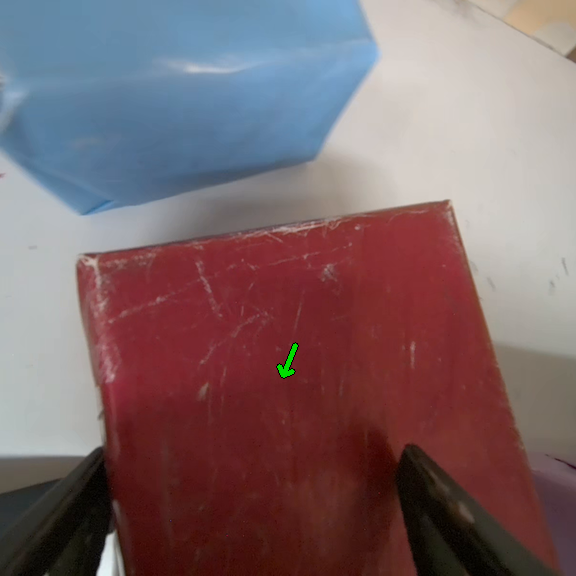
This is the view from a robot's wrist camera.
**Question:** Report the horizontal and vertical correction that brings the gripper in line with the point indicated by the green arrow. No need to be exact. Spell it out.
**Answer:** Right: one centimetre, then up: three centimetres

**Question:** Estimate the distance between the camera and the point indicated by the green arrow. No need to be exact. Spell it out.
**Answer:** Nine centimetres

